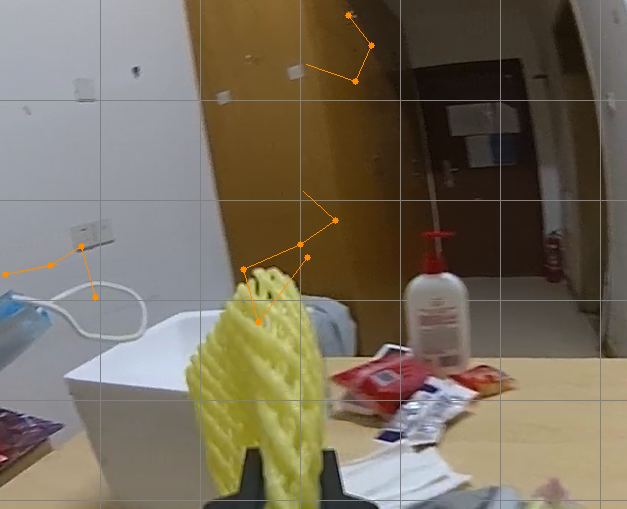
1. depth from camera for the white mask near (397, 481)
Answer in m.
Approximately 0.36 m
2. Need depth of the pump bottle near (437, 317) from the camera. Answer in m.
Approximately 0.56 m
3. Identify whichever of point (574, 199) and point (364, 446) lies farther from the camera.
Point (574, 199)
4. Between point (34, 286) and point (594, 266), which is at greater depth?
Point (594, 266)
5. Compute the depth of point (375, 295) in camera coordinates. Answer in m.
Approximately 2.19 m
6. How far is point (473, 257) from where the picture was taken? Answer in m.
Approximately 4.13 m
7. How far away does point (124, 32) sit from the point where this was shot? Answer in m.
Approximately 1.57 m
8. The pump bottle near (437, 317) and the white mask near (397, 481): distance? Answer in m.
Approximately 0.25 m
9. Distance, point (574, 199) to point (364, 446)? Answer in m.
Approximately 3.10 m
